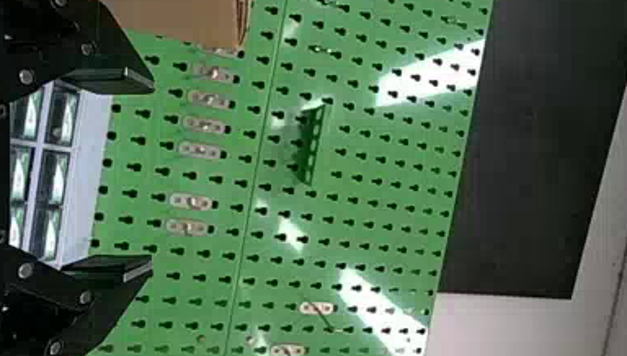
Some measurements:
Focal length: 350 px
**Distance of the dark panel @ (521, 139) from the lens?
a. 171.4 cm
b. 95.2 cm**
b

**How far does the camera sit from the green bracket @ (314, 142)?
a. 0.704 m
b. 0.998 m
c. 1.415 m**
a

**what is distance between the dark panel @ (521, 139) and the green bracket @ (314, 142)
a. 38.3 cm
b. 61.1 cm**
b

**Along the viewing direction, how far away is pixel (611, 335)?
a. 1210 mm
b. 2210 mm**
a

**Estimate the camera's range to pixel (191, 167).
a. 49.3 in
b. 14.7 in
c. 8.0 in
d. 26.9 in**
d

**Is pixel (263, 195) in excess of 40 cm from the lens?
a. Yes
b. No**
a

